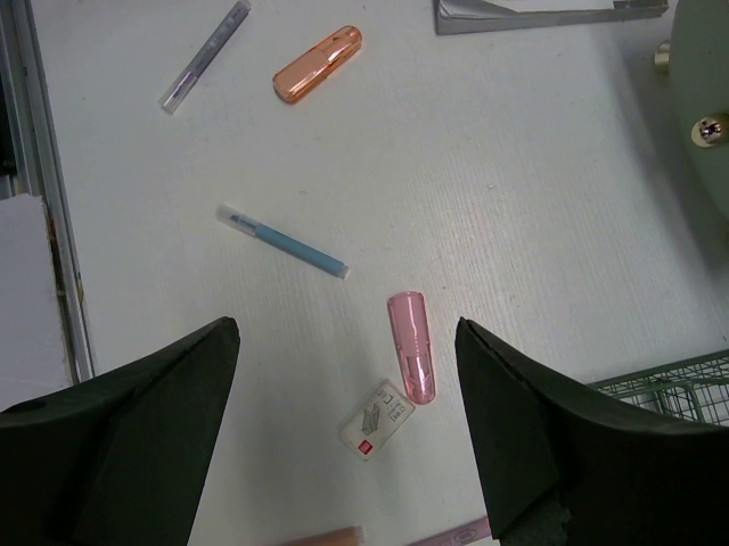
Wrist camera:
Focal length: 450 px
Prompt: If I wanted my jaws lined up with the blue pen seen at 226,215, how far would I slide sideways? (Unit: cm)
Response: 11.1 cm left.

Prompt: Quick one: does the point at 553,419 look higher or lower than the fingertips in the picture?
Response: Lower.

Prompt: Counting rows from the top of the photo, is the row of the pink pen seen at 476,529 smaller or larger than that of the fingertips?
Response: Larger.

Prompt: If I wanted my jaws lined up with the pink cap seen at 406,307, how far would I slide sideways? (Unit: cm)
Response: 3.7 cm right.

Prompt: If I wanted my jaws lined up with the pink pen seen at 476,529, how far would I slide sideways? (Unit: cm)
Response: 8.9 cm right.

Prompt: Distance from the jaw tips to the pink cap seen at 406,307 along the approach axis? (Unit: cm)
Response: About 11.9 cm.

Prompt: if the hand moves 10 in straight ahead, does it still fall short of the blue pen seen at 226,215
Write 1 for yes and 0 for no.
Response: 0

